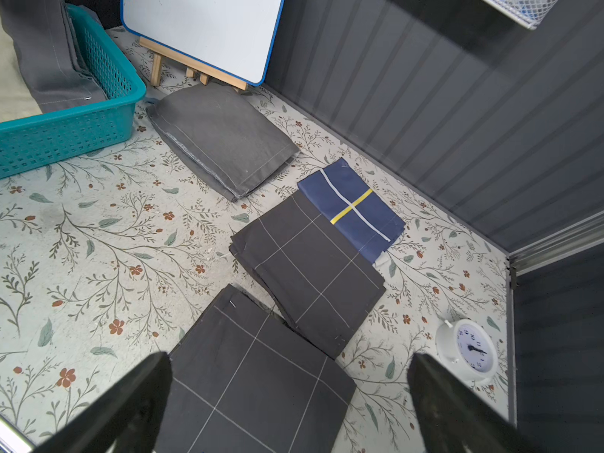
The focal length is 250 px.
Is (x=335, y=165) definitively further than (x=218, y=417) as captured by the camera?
Yes

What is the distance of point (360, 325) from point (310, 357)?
106 mm

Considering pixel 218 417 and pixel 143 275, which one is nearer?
pixel 218 417

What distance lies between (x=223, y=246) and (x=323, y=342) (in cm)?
21.3

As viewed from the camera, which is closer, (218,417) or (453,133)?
(218,417)

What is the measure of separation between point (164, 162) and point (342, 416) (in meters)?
0.483

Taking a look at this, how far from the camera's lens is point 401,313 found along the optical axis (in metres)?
0.472

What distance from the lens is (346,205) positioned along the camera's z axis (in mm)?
535

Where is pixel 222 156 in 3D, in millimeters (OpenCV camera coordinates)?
(-154, -126, 479)

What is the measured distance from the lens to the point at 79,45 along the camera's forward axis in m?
0.465

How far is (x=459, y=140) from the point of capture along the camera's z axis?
0.581 m

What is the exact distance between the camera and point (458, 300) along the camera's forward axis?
0.531 m

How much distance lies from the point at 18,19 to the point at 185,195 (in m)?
0.347

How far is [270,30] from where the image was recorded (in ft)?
1.552

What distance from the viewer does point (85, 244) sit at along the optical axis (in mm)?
355

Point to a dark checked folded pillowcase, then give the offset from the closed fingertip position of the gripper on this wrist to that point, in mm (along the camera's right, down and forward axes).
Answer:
[255, 376], offset (-58, 133, 236)

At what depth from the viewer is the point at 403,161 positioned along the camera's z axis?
67.2cm

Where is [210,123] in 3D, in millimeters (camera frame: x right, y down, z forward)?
(-182, -189, 491)
